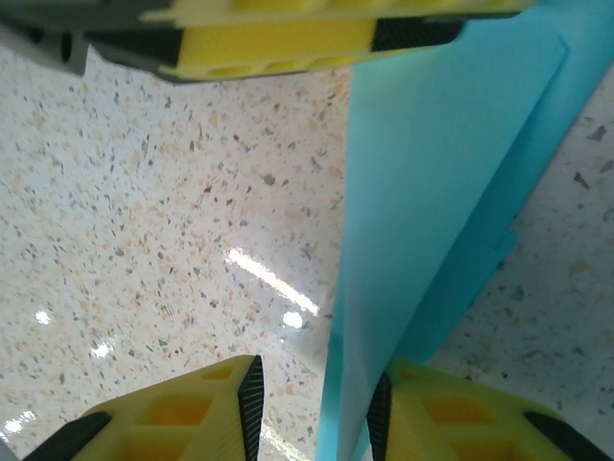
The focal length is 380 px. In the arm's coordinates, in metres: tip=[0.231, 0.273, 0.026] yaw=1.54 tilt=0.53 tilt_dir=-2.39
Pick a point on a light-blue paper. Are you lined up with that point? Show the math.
Light-blue paper: pixel (457, 125)
Where the gripper would land: (336, 348)
Gap right in the picture: about 0.031 m
Gap up in the picture: about 0.059 m
Picture right, in the arm's axes = (cos(yaw), sin(yaw)) = (cos(1.54), sin(1.54)) = (0.031, 1.000)
Picture up, in the arm's axes = (-sin(yaw), cos(yaw)) = (-1.000, 0.031)
Move = gap right * picture right + gap up * picture up = 0.031 * (0.031, 1.000) + 0.059 * (-1.000, 0.031) = (-0.058, 0.033) m
Goal = tip + move = (0.231, 0.273) + (-0.058, 0.033) = (0.173, 0.306) m
Distance to move = sqrt((-0.058)^2 + 0.033^2) = 0.067 m
Lined up (within 0.02 m)? 0.067 >= 0.02, so no
